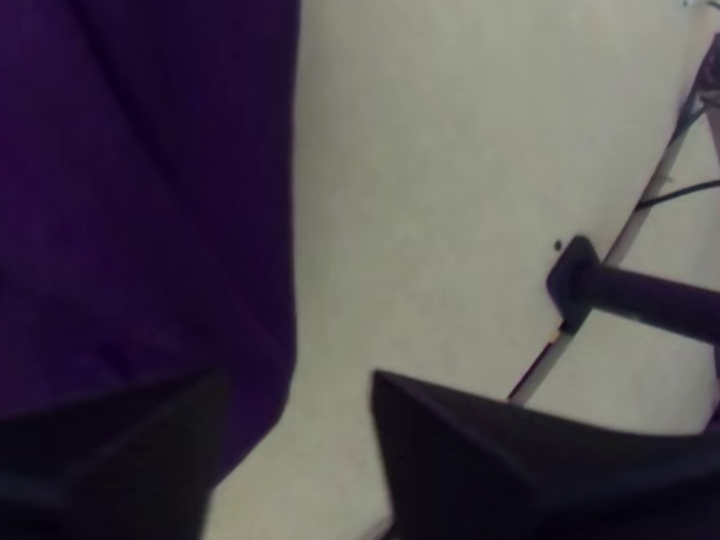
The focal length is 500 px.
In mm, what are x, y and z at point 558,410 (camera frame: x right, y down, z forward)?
(143, 99, 329)

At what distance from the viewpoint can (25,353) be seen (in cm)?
17.1

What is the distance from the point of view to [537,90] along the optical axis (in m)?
0.27

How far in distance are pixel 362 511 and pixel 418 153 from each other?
0.20 meters

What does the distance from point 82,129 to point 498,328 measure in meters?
0.24

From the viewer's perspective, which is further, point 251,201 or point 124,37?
point 251,201

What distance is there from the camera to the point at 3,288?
0.529ft

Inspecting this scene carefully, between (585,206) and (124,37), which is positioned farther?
(585,206)

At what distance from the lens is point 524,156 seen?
27.2cm

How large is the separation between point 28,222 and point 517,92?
0.828 ft

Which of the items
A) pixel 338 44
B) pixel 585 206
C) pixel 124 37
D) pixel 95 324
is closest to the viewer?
pixel 124 37

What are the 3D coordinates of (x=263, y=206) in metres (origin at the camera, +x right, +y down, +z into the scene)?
(-0.039, -0.026, 0.202)

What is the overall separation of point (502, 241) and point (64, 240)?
22.0 centimetres

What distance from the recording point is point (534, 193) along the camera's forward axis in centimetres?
28.0

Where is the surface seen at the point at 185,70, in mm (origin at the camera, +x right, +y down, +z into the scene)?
(-66, -77, 174)

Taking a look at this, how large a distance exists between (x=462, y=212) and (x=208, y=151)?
0.13 m

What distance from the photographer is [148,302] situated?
0.19 metres

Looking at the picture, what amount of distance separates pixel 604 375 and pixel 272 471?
26.3 centimetres

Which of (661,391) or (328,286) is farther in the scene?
(661,391)

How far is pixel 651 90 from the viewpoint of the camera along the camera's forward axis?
0.33 metres

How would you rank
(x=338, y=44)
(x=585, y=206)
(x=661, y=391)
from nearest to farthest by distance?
(x=338, y=44)
(x=585, y=206)
(x=661, y=391)

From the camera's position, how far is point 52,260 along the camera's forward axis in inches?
6.37

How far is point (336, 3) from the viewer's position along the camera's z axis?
0.21 m
